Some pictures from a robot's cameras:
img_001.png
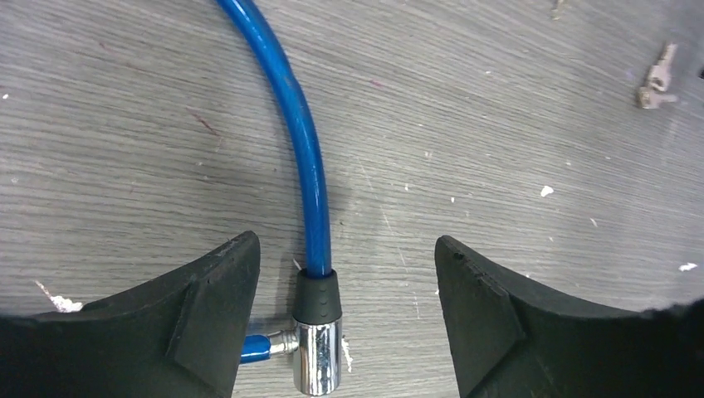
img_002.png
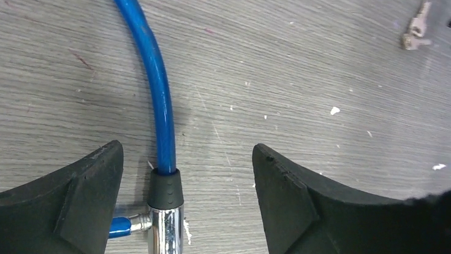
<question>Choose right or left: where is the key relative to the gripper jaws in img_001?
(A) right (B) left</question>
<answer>A</answer>
